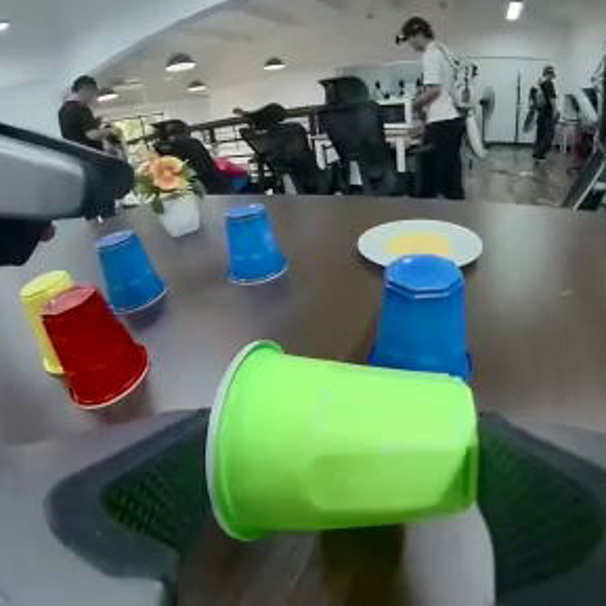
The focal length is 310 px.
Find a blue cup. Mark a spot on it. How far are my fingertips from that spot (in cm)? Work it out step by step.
Where the fingertips would meet: at (330, 412), depth ≈ 10.7 cm
Blue cup: at (420, 336), depth ≈ 18.0 cm
Forward = object depth − fingertip depth = 18.0 − 10.7 = 7.3 cm
Right of the fingertips ≈ 4.8 cm
Down from the fingertips ≈ -1.1 cm
Distance = √(forward² + right² + down²) = √(7.3² + 4.8² + (-1.1)²) = 8.8 cm
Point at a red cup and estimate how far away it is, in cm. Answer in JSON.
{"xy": [103, 361], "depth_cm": 19.4}
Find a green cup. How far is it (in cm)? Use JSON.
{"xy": [313, 443], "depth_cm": 7.8}
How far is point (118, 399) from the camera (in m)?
0.200
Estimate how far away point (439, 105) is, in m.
2.052
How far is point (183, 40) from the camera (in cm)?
396.9
